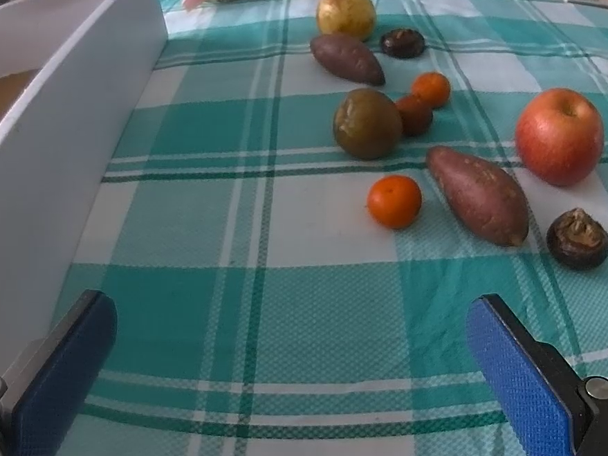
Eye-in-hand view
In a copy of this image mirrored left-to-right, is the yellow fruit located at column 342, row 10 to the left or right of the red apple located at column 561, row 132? right
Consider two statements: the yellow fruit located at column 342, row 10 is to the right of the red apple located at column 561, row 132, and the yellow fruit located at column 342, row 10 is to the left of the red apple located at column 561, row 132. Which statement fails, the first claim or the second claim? the first claim
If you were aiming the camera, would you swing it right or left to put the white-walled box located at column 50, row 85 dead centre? left
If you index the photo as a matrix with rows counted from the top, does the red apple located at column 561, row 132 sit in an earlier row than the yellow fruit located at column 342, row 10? no
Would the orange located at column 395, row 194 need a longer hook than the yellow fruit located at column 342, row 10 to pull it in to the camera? no
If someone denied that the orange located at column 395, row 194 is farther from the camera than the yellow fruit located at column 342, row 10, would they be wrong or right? right
